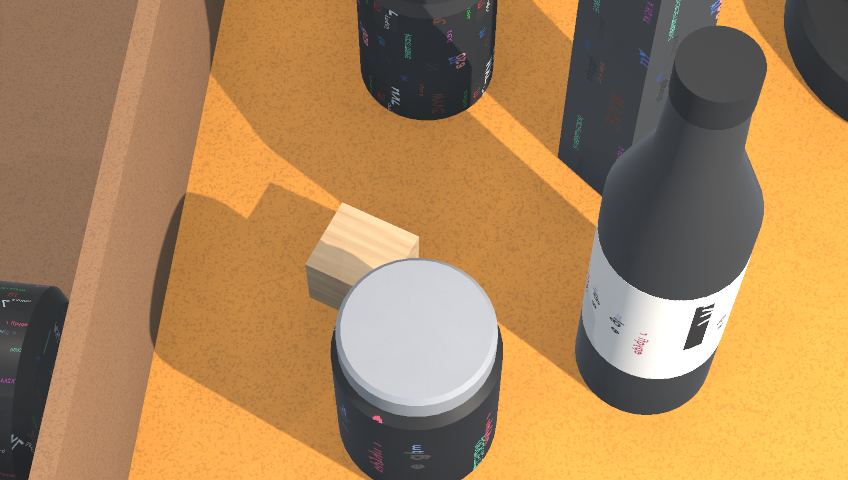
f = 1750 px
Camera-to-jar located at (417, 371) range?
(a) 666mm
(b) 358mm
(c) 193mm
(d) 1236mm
a
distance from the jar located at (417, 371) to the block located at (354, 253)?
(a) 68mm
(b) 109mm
b
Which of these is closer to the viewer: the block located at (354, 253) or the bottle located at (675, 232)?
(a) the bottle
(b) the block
a
